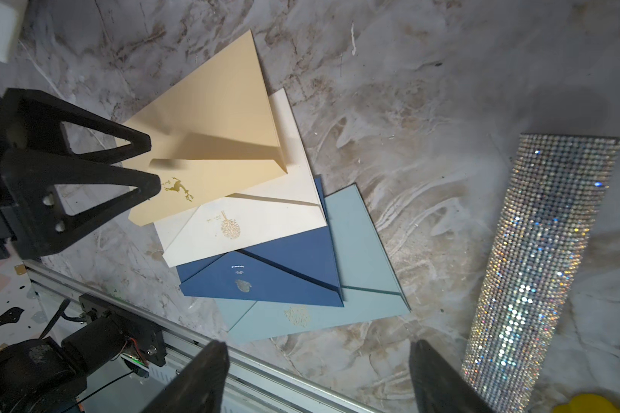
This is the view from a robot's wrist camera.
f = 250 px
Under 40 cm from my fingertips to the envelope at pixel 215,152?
Yes.
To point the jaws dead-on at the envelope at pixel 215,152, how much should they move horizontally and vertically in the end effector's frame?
10.2 cm to the left, 2.4 cm up.
